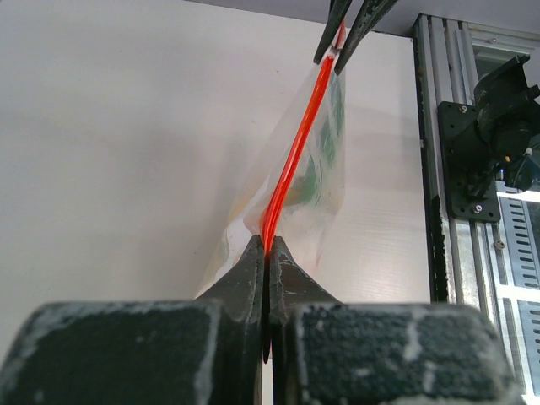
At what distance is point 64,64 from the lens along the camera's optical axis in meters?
0.49

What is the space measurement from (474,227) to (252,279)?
0.45 meters

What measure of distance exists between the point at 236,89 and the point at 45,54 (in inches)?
11.73

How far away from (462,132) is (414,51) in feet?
0.73

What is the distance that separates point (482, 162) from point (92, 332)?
50.4 centimetres

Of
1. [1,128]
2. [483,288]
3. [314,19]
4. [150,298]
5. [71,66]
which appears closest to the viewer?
[150,298]

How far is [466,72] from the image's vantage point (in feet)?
1.84

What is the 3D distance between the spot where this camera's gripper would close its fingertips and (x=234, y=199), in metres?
0.28

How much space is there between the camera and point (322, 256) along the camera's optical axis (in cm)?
40.7

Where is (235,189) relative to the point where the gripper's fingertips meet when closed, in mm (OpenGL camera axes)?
(-46, 37, -284)

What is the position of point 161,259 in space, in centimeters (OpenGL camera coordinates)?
(-13.1, -6.7, -38.7)

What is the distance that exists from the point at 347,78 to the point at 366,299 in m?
0.35

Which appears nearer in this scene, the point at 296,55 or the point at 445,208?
the point at 445,208

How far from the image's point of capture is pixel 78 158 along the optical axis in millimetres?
432

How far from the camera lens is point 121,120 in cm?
46.2

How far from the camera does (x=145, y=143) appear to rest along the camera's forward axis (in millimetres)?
450

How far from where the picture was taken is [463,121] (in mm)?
500

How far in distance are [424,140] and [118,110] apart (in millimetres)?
457

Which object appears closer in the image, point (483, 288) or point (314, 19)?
point (483, 288)

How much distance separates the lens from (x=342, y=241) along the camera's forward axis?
41.7 cm

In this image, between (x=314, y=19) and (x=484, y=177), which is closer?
(x=484, y=177)

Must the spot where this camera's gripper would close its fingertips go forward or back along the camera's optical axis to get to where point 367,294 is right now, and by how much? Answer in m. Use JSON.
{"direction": "forward", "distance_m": 0.244}

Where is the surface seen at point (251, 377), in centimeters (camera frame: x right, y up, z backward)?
(-0.4, -3.3, -6.2)

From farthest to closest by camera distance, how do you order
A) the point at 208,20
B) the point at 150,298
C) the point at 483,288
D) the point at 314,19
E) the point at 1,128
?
the point at 314,19 > the point at 208,20 > the point at 1,128 > the point at 483,288 > the point at 150,298

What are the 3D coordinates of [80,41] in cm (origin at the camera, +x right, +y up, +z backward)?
(-30.5, 25.6, -51.5)

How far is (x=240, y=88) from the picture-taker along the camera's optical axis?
0.51 metres

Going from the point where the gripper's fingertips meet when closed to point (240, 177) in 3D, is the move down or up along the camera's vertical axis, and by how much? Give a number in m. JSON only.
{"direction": "up", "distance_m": 0.053}
